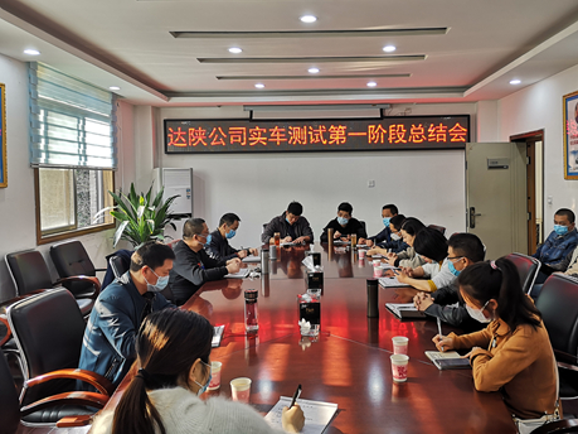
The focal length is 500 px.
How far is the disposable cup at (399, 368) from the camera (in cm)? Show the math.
Edges: (399, 354), (399, 382)
Real span ≈ 11.0 cm
Apparent span = 382 − 354 = 28 px
Depth = focal length × real span / apparent span = 500 × 11.0 / 28 = 196.4 cm
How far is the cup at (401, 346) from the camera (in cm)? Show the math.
Edges: (400, 335), (400, 354)
Real span ≈ 8.7 cm
Apparent span = 354 − 335 = 19 px
Depth = focal length × real span / apparent span = 500 × 8.7 / 19 = 228.9 cm
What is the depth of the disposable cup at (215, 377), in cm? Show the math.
Edges: (217, 361), (213, 390)
Real span ≈ 12.3 cm
Apparent span = √((217 − 213)² + (390 − 361)²) = 29 px
Depth = focal length × real span / apparent span = 500 × 12.3 / 29 = 212.1 cm
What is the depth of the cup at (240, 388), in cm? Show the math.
Edges: (242, 376), (242, 402)
Real span ≈ 8.9 cm
Apparent span = 402 − 376 = 26 px
Depth = focal length × real span / apparent span = 500 × 8.9 / 26 = 171.2 cm
